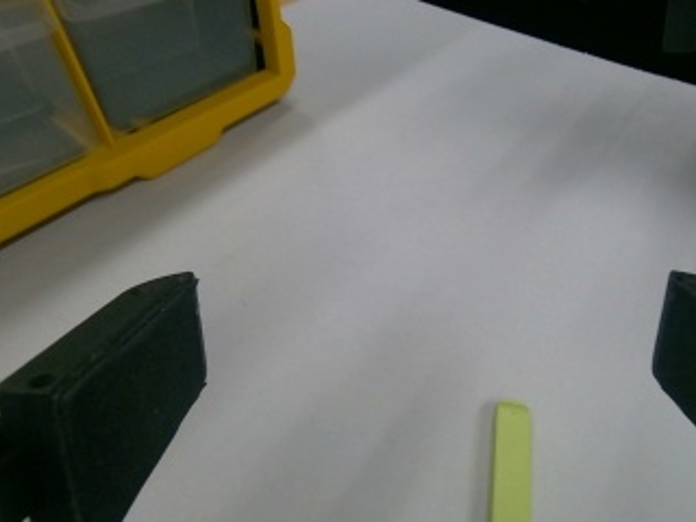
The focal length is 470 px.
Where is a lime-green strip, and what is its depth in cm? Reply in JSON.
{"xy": [512, 462], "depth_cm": 17.3}
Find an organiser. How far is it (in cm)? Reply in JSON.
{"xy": [166, 48], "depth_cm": 26.6}
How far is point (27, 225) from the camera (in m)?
0.24
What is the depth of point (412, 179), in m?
0.29
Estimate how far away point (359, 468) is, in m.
0.18
